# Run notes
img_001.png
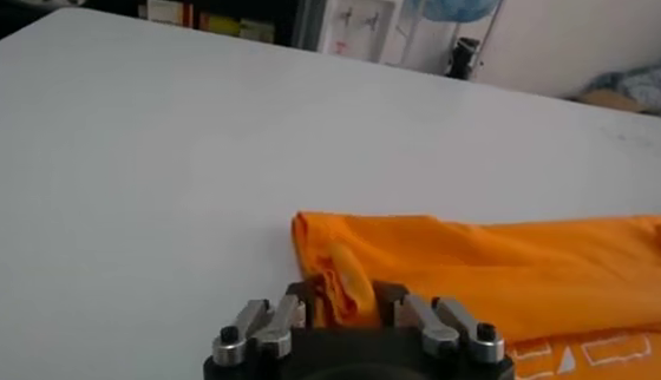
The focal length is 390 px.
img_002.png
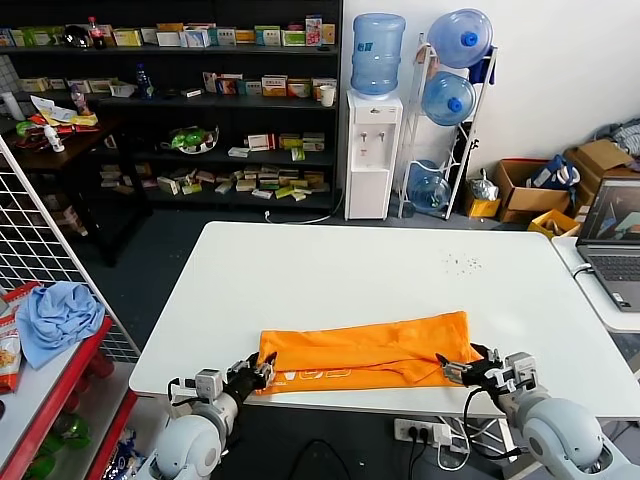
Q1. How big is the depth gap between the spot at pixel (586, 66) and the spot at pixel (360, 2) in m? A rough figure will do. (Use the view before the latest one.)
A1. roughly 0.8 m

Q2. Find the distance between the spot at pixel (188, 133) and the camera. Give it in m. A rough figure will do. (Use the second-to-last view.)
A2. roughly 0.3 m

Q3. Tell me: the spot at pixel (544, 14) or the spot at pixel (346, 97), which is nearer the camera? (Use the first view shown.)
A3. the spot at pixel (346, 97)

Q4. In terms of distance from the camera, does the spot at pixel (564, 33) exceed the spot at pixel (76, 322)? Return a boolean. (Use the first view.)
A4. true

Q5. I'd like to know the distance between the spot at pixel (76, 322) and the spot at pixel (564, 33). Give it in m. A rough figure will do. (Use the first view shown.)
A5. roughly 2.6 m

